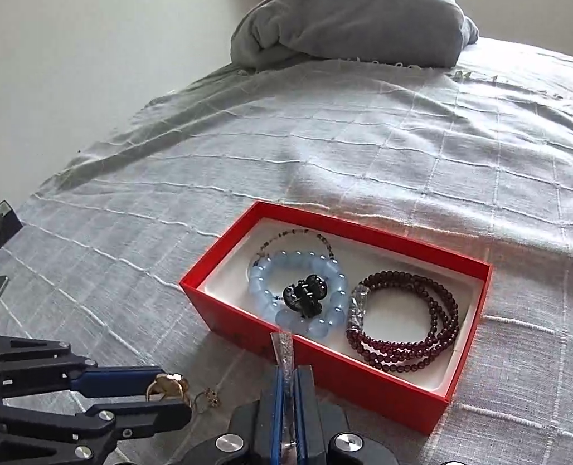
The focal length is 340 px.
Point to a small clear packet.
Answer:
[285,349]

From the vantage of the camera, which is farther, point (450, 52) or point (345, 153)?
point (450, 52)

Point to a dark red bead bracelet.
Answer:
(405, 323)

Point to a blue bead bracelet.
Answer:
[299,295]

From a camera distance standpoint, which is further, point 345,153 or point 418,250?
point 345,153

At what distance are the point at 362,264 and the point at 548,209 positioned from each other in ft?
0.727

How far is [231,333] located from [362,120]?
1.250ft

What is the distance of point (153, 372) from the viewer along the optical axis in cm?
17.8

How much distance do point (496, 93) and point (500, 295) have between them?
0.483 m

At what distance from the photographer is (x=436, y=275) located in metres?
0.195

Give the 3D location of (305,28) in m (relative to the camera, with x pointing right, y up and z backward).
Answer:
(0.042, 0.477, -0.694)

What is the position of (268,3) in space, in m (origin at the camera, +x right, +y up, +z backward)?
(-0.043, 0.564, -0.703)

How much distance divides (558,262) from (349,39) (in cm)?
66.0

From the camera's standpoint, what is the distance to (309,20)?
687 mm

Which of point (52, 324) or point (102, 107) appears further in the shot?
point (102, 107)

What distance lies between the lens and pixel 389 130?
17.17 inches

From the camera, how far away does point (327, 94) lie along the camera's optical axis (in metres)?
0.611

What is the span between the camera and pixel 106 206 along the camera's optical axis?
47.6cm

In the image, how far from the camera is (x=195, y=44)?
1600mm

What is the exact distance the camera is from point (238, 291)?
0.230 metres
